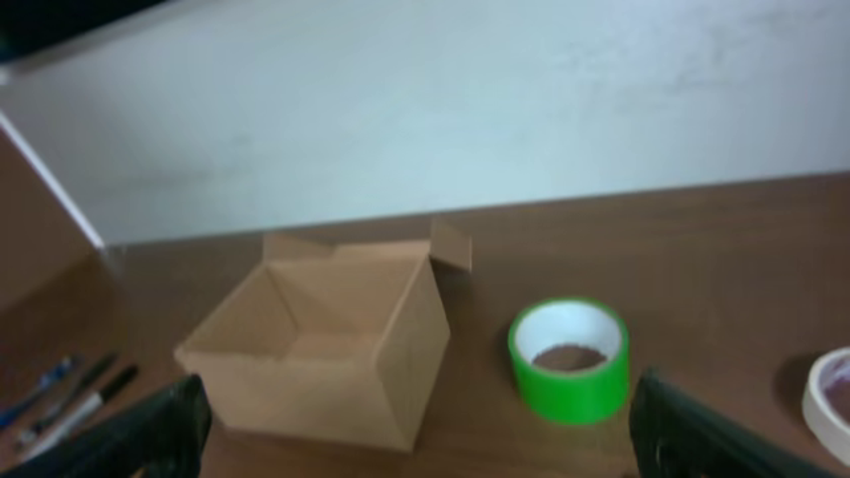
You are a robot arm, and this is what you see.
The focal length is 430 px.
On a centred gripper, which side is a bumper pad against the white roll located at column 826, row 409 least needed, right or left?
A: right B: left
B: left
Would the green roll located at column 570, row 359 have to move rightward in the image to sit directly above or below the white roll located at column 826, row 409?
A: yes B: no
A: yes
